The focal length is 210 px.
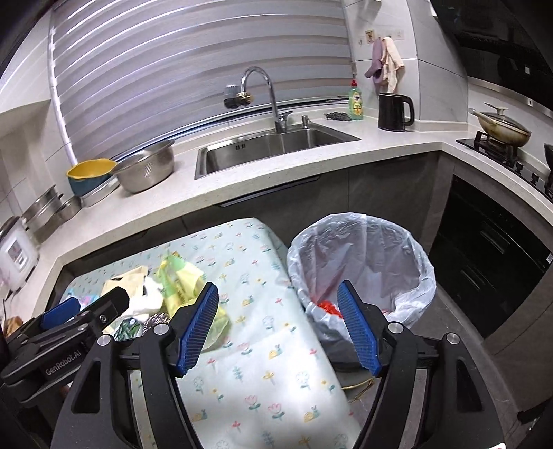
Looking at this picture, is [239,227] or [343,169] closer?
[239,227]

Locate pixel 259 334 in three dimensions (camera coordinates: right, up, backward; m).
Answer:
(-0.025, -0.140, -0.270)

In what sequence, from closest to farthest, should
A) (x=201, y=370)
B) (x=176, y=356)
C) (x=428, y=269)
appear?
(x=176, y=356) < (x=201, y=370) < (x=428, y=269)

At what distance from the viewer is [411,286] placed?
350 mm

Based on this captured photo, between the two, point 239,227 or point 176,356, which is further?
point 239,227

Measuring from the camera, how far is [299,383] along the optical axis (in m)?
0.208

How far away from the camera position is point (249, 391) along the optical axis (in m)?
0.206

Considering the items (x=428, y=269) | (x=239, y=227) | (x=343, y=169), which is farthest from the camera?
(x=343, y=169)

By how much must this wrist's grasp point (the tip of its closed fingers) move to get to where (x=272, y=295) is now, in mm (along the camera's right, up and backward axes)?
(-10, -61, -190)

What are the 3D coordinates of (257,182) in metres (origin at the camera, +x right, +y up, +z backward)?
(-0.051, 0.125, -0.529)

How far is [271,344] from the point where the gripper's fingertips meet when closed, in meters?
0.169

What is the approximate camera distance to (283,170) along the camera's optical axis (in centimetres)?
53.3

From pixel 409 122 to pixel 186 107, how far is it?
1021 mm

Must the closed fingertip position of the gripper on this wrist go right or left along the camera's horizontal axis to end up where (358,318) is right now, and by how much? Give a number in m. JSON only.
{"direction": "right", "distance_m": 0.035}

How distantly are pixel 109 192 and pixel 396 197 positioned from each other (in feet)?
3.976

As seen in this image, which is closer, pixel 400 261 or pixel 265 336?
pixel 265 336

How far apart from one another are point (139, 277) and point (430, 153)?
1.041 m

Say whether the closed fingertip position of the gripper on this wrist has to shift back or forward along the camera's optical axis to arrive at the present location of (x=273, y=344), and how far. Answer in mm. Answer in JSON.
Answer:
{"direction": "forward", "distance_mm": 126}

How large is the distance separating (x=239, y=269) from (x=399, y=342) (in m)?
0.330

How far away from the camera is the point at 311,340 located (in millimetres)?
252

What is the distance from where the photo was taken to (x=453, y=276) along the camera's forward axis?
2.616 ft

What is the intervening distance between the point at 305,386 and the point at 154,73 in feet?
3.990

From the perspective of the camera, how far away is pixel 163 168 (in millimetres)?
631

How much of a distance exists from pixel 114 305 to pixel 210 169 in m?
0.802

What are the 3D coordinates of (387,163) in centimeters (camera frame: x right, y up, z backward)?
(37.3, 23.5, -63.6)

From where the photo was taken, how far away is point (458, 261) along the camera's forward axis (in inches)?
29.37

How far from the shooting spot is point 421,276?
30.4 centimetres
